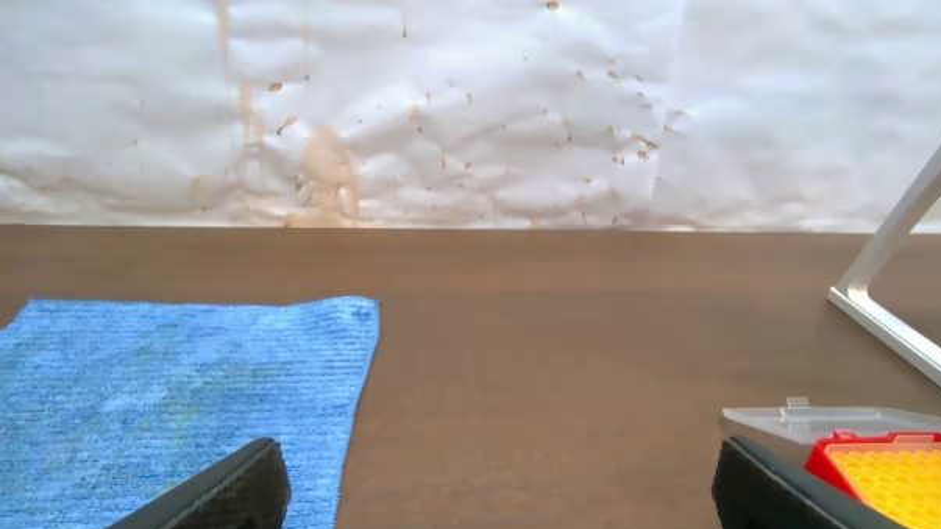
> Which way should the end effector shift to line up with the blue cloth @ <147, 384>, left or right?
Left.
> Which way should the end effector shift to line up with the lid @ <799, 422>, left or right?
Right.
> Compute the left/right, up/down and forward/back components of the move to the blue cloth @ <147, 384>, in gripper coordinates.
Left: 25.3 centimetres; down: 14.8 centimetres; forward: 19.6 centimetres.
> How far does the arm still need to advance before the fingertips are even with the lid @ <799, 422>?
21.5 centimetres.
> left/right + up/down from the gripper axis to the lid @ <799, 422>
Right: 20.5 centimetres; down: 17.2 centimetres.
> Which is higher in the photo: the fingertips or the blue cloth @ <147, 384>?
The blue cloth @ <147, 384>.
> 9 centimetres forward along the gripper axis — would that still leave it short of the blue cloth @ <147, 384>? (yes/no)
Yes.
